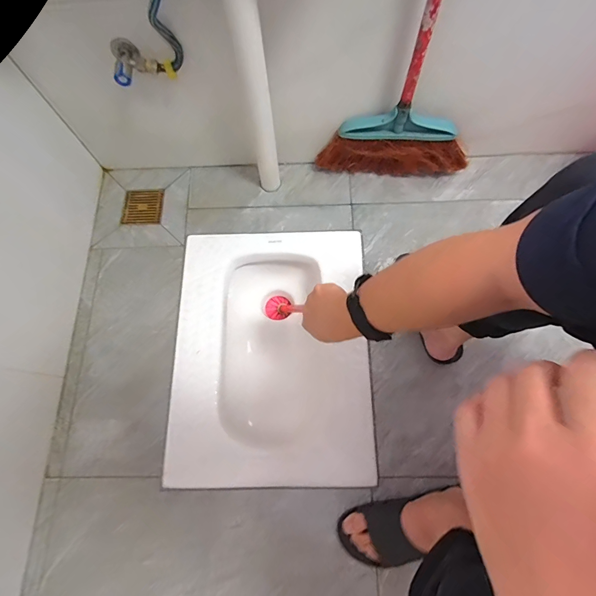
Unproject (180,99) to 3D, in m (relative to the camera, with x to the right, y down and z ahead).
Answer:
(-0.250, -0.423, 0.750)

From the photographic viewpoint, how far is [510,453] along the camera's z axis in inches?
6.86

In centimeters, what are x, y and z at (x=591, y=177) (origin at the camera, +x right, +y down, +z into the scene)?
(28.3, -11.6, 34.1)

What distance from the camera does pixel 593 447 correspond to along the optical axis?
0.154 metres

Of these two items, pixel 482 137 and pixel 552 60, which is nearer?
pixel 552 60

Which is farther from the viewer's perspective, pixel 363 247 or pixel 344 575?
pixel 363 247

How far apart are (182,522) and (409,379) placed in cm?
52.5

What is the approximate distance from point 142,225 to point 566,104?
1.012 meters

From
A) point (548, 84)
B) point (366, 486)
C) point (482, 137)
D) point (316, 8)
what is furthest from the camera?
point (482, 137)

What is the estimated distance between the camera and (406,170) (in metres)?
0.856

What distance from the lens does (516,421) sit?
0.184 meters

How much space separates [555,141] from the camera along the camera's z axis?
0.859 metres

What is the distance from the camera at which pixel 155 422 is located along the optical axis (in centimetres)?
72.8

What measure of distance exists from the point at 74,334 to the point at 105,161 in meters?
0.428

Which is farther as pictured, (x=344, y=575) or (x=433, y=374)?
(x=433, y=374)

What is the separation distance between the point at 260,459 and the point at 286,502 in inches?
3.59

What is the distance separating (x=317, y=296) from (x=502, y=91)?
66.2cm

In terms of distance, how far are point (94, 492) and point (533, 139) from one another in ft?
4.105

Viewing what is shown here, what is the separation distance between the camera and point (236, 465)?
0.699 metres

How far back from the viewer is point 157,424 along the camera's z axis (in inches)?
28.58

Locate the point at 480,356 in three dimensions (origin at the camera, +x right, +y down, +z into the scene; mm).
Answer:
(389, 125, 751)

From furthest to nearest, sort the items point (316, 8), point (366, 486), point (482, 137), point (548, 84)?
point (482, 137) → point (548, 84) → point (366, 486) → point (316, 8)

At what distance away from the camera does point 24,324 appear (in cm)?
70.1
